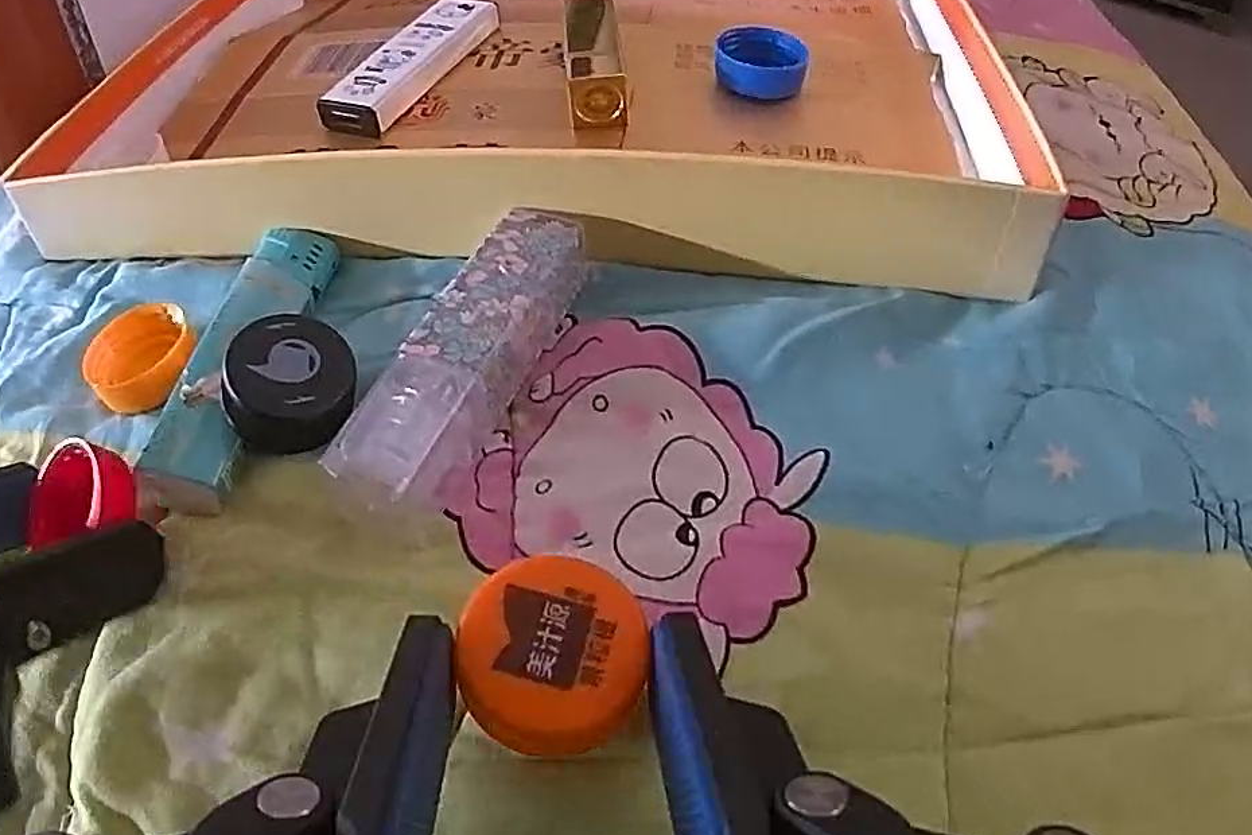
[request] If you crop this photo a little at a time from the top edge, which of the orange cap seen at x=552, y=653 or the blue cap seen at x=762, y=65 gets cut off first?
A) the orange cap
B) the blue cap
[reply] B
[request] Suppose the picture is spun 180°: on which side of the blue cap seen at x=762, y=65 does the orange cap seen at x=552, y=653 land, right or left?
A) left
B) right
[reply] B
[request] In a mirror-image copy of this photo, is the orange cap seen at x=552, y=653 to the left or right of the blue cap seen at x=762, y=65?
A) left
B) right
[reply] B
[request] To look directly at the black lid seen at x=291, y=368, should a person facing the camera head-on turn right or left?
A) right
B) left
[reply] A
[request] Which edge of the photo, right or left, is the black lid seen at x=291, y=368 nearer to?
A) left
B) right
[reply] A
[request] Suppose you tipped the photo onto its side so its top edge faced right. Which of the orange cap seen at x=552, y=653 or the blue cap seen at x=762, y=65 would sit nearer the right edge?
A) the blue cap
B) the orange cap
[reply] A
